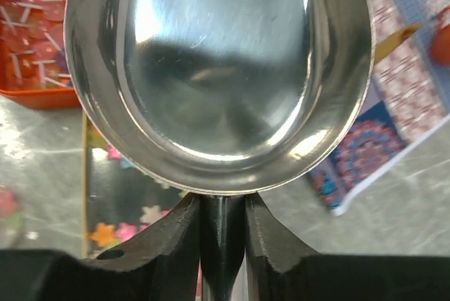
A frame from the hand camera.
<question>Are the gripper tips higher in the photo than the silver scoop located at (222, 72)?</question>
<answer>No</answer>
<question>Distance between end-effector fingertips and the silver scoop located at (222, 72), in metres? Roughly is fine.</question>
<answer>Approx. 0.06 metres</answer>
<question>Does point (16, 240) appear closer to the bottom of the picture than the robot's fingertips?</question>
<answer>Yes</answer>
